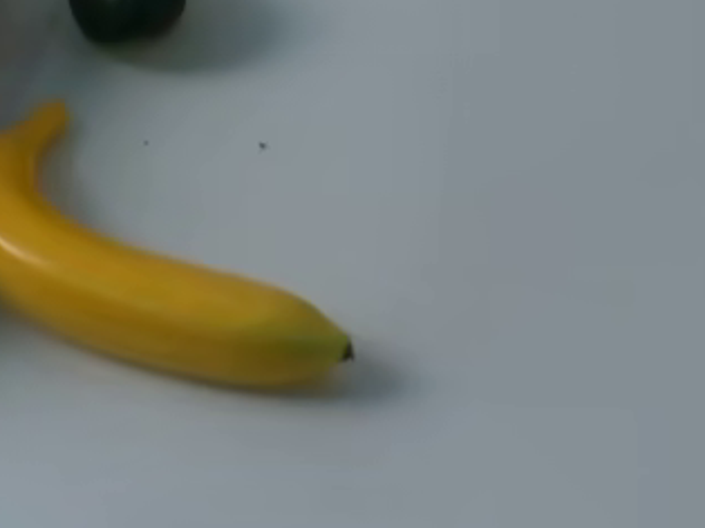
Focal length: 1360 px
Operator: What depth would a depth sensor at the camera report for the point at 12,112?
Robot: 56.1 cm.
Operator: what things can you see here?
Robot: a yellow banana and part of a dark, rounded object on a pale grey surface.
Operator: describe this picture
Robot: a yellow banana with a greenish tip lies on a pale grey surface at the left, with a dark rounded object partly cut off at the top and a couple of small dark specks between them.
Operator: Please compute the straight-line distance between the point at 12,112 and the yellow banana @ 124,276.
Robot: 14.0 cm.
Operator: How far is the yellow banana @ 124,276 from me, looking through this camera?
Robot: 45.4 cm.
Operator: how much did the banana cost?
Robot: i can't tell the price of the banana from a photo.
